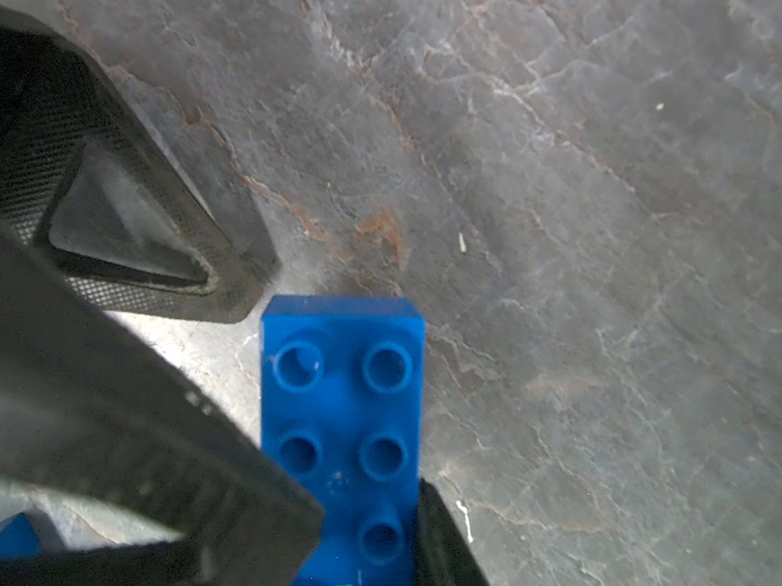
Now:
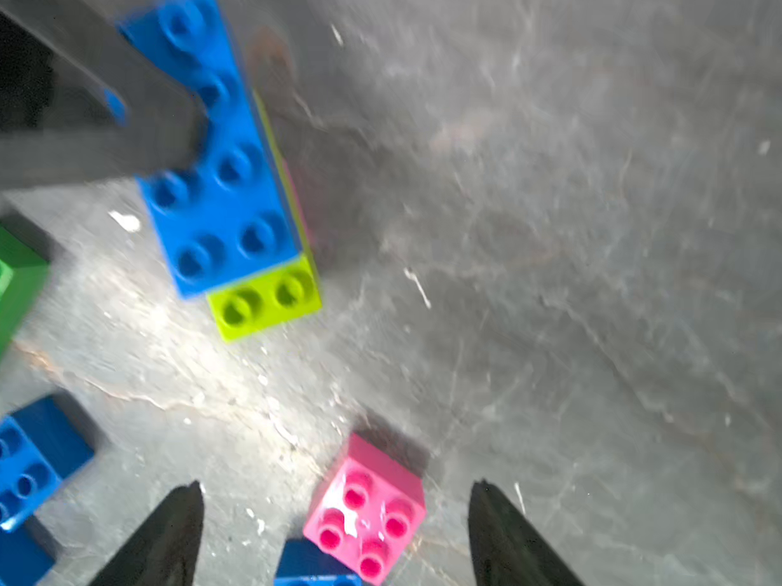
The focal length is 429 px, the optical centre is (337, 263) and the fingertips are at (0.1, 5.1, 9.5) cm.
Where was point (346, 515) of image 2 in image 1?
out of view
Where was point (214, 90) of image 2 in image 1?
[395, 447]
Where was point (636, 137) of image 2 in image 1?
[717, 444]
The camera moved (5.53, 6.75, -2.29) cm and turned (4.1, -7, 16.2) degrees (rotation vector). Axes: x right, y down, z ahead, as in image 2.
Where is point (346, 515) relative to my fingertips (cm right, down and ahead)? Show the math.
Same point in image 1: out of view, so can't triangulate
Depth by eye ≈ 14.6 cm
Right of the camera ≈ 0.3 cm
Down from the camera ≈ 8.0 cm
From the fingertips = (right, down, depth) − fingertips = (0.3, 8.0, 14.6) − (0.1, 5.1, 9.5) = (0.2, 2.9, 5.1) cm
Between the fingers? no
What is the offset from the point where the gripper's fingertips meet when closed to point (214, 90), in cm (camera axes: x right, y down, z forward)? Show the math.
Same point in image 1: (395, 447)
Lens distortion: small
Without the rotation = (395, 447) rotated by (-4.1, 7, -16.2) degrees = (509, 458)
Disparity in y = 458 − 90 = 368 px
Pixels from centre = 458 − 263 = 195 px
Depth = (focal length × move down − pixels from centre × move ahead) / disparity = (429 × 6.75 − 195 × (-2.29)) / 368 = (2895.75 − (-446.55)) / 368 = 3342.3 / 368 = 9.1 cm
Right of the camera ≈ -2.6 cm
Down from the camera ≈ -3.4 cm
From the fingertips = (right, down, depth) − fingertips = (-2.6, -3.4, 9.1) − (0.1, 5.1, 9.5) = (-2.7, -8.5, -0.4) cm
Between the fingers? no
